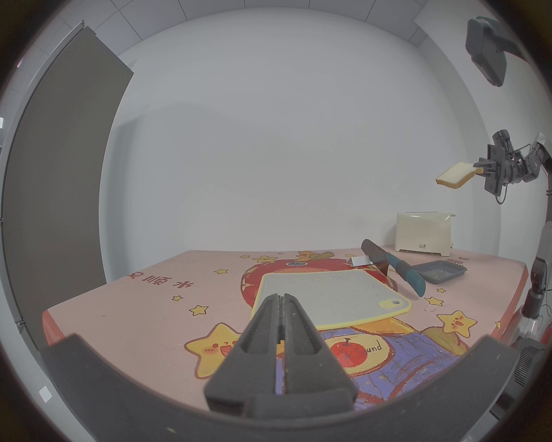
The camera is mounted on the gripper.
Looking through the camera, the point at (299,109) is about 0.61 m away.
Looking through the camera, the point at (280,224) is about 0.62 m away.
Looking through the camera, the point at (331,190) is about 0.62 m away.
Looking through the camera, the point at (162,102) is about 0.60 m away.
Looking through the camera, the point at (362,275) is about 0.32 m away.
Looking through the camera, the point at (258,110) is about 0.61 m away.
